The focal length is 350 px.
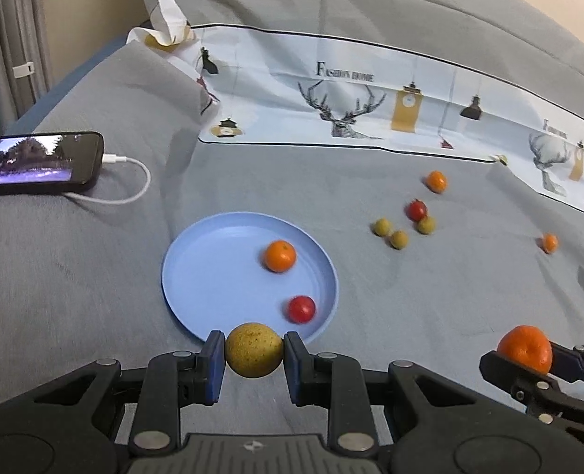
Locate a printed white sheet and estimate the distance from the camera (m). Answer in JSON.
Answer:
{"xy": [359, 98], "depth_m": 0.684}

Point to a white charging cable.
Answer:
[148,177]

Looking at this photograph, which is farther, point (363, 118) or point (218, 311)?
point (363, 118)

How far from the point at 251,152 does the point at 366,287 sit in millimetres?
305

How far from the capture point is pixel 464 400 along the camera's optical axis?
0.245 ft

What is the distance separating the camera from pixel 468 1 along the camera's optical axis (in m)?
0.55

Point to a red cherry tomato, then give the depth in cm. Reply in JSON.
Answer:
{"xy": [302, 309], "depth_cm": 36.3}

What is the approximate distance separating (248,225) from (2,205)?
29.4 centimetres

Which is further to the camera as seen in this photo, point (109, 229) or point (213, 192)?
point (213, 192)

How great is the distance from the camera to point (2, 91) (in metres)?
0.55

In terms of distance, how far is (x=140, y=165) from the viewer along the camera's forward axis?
277 millimetres

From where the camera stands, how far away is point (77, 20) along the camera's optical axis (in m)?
0.66

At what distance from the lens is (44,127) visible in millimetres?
273

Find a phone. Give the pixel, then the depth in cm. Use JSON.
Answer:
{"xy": [21, 170], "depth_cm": 22.0}

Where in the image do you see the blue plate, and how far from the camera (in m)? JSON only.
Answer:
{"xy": [215, 266], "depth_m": 0.395}

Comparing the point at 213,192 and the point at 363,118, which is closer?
the point at 213,192

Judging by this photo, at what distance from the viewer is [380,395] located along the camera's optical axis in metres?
0.09

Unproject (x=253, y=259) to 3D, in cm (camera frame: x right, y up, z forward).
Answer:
(-4.6, -2.7, 41.5)

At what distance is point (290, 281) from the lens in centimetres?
40.5

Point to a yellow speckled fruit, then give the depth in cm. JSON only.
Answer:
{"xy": [254, 350], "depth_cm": 12.8}

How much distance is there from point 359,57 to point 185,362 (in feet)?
2.25

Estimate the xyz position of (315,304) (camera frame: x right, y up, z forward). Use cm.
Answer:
(2.6, -7.3, 37.3)

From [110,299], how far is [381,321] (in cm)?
29.9
